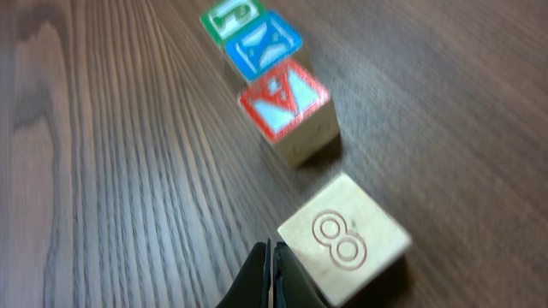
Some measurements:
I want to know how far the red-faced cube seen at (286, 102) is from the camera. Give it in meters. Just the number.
0.110
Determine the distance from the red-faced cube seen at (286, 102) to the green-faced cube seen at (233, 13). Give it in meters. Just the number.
0.065
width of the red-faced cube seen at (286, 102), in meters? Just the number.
0.030
